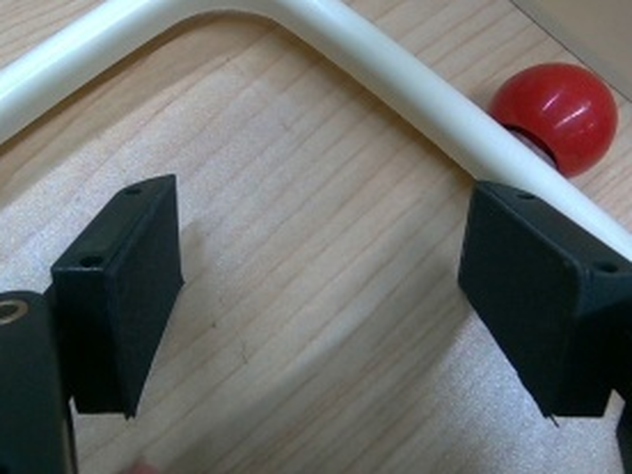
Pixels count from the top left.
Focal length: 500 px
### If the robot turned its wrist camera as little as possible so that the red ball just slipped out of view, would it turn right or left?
left

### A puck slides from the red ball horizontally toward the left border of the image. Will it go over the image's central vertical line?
yes

